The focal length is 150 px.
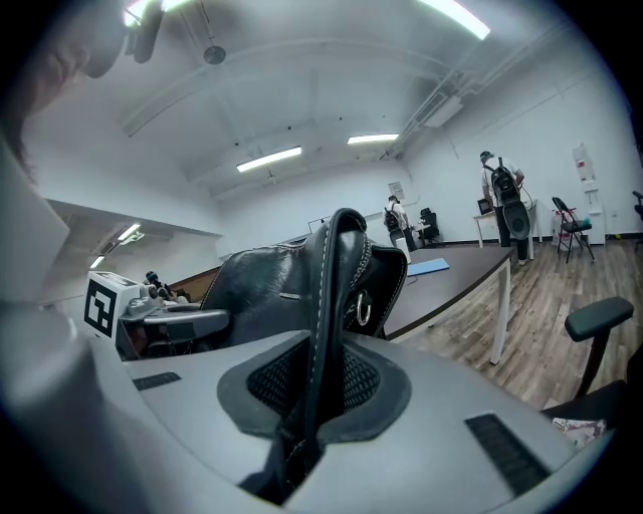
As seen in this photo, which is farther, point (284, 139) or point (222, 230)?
point (222, 230)

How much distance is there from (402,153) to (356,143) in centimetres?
188.3

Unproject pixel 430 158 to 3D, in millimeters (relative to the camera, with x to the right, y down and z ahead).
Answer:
(2932, -2597, 3164)

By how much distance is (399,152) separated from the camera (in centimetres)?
394.5

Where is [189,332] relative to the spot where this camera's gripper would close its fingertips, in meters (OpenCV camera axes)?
(-0.140, 0.034, 0.019)

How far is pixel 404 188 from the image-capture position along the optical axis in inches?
165.84

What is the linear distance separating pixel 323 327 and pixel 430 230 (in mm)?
4793

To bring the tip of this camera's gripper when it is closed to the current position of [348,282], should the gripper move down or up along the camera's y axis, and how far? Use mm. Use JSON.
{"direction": "up", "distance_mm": 34}

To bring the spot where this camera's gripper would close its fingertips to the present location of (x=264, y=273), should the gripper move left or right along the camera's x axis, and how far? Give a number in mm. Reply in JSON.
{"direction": "left", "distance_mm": 53}

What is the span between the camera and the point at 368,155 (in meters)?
3.829

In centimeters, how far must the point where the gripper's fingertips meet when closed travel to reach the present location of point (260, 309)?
6.6

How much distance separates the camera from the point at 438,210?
11.789 ft

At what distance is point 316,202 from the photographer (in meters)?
3.944

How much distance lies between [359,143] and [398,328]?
14.415 ft

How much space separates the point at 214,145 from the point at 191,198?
1.175 meters

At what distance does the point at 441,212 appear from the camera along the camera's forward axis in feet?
11.530

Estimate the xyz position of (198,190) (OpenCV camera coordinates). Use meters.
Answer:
(-2.795, -1.456, 2.734)

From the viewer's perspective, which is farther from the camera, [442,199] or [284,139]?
[442,199]

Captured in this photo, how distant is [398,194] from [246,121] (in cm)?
429.6

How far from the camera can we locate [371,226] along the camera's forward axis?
4117 mm

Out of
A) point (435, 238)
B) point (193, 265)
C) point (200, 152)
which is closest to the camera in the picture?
point (200, 152)

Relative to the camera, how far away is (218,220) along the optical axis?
11.295 ft

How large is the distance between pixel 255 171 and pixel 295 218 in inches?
61.31

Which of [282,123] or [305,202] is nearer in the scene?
[282,123]

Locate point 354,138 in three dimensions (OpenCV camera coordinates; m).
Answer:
(0.619, -2.222, 2.449)

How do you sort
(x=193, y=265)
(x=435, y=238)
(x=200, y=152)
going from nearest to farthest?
(x=200, y=152)
(x=193, y=265)
(x=435, y=238)

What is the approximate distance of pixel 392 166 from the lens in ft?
13.696
